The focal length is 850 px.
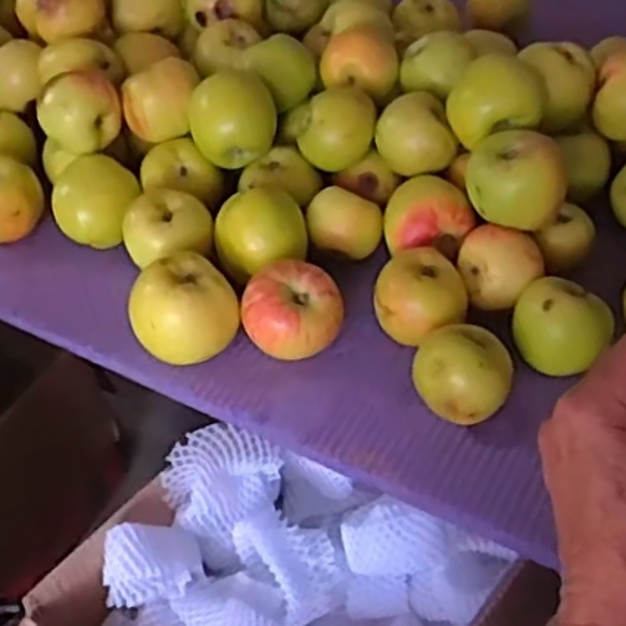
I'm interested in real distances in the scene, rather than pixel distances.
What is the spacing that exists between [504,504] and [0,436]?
0.560m

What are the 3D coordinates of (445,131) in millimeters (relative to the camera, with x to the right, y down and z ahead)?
(97, -131, 620)

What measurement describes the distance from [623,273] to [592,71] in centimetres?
15.0

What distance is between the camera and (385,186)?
2.154 feet

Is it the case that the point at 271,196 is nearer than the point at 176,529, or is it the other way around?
the point at 271,196

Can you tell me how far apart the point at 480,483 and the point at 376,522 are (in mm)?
206

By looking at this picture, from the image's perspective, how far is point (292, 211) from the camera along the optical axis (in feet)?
1.994

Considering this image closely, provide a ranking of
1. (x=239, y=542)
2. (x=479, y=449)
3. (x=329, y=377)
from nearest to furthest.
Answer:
(x=479, y=449) < (x=329, y=377) < (x=239, y=542)

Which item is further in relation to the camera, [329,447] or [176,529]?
[176,529]

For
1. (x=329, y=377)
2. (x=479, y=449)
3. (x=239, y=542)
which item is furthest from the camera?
(x=239, y=542)

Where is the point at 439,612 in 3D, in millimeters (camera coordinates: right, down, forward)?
(110, 259, 730)

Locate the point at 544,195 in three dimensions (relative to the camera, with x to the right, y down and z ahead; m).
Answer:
(0.156, -0.079, 0.572)

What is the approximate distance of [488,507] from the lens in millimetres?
503

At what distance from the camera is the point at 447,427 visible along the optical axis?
1.759 ft

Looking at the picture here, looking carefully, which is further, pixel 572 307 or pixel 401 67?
pixel 401 67

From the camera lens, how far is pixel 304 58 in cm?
67.9

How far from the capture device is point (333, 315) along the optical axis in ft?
1.840

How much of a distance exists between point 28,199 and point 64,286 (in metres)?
0.077

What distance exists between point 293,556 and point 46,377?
0.330 meters

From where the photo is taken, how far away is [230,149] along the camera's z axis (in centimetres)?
63.8

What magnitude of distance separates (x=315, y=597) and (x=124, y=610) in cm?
16.1

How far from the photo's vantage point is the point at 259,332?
55.9 cm

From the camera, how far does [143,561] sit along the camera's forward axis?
0.690 m
